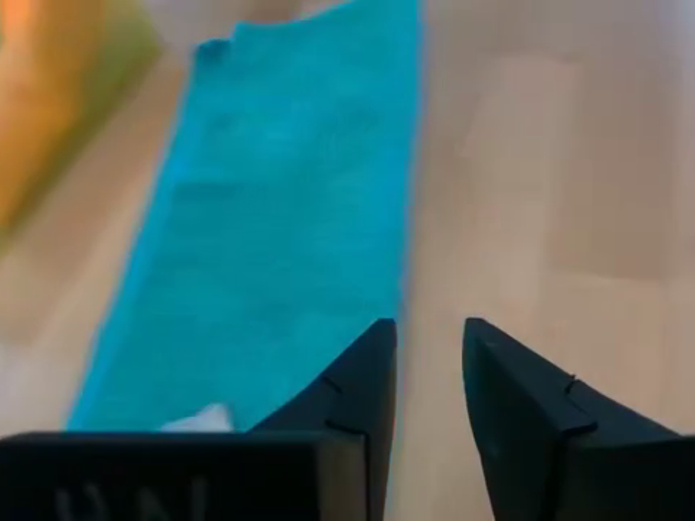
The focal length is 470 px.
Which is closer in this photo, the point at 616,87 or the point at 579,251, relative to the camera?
the point at 579,251

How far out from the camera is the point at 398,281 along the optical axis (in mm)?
199

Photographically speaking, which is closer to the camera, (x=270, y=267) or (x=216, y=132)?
(x=270, y=267)

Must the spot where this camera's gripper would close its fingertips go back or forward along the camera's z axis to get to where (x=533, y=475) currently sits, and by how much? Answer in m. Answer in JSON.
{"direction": "back", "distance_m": 0.041}

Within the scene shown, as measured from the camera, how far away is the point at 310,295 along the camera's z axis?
209mm

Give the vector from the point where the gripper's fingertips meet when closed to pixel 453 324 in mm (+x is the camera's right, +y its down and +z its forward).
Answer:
(23, 5, 73)

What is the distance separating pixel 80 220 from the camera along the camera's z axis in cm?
28.7

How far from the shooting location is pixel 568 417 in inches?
2.39

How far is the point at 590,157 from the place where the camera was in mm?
201

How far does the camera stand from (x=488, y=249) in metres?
0.194

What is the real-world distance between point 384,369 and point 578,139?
0.179m

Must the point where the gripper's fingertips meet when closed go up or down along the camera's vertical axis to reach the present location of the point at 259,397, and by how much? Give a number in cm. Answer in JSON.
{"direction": "down", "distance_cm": 3.5}

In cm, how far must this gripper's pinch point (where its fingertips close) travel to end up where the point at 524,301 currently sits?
8.5

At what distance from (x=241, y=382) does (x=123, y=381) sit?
0.193 ft

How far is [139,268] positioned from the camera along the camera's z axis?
0.251 m

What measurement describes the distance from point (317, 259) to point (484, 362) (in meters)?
0.139

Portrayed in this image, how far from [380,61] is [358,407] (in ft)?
0.841

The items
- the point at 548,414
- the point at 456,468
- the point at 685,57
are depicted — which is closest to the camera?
the point at 548,414

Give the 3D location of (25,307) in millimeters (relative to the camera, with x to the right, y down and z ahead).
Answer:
(-172, 25, 263)

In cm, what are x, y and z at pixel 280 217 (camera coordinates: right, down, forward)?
(-3.3, -2.1, 23.9)

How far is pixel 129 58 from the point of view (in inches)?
13.62

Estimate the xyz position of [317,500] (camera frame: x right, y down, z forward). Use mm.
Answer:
(-2, 19, 36)

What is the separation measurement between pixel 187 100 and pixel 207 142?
0.052 m

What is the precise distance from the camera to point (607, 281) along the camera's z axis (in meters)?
0.171

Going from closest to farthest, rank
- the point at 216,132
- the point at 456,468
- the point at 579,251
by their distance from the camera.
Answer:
1. the point at 456,468
2. the point at 579,251
3. the point at 216,132

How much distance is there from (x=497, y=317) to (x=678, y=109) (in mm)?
130
